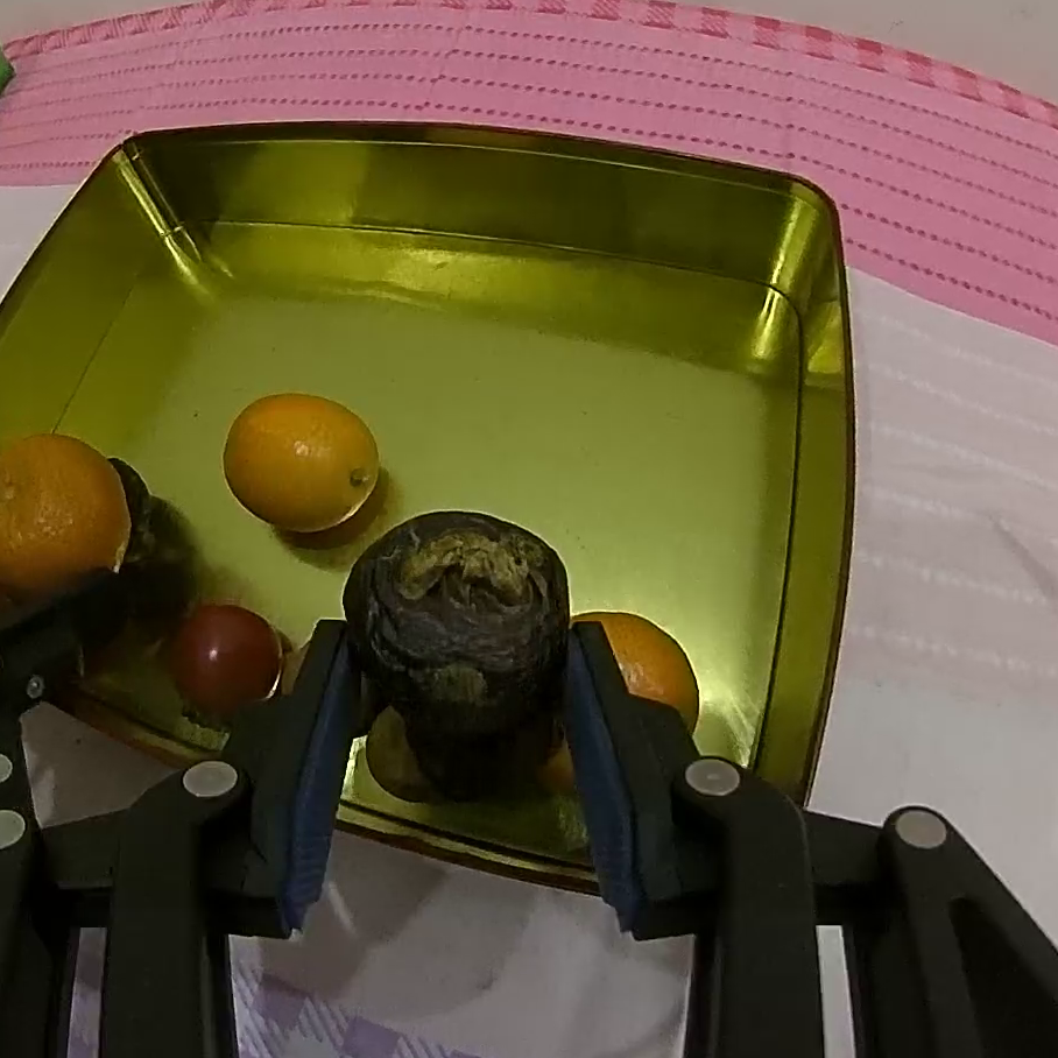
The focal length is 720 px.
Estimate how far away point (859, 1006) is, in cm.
5.2
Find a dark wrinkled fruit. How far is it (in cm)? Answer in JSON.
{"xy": [458, 602], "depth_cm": 11.0}
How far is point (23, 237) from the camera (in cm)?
28.2
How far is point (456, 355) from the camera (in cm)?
21.5
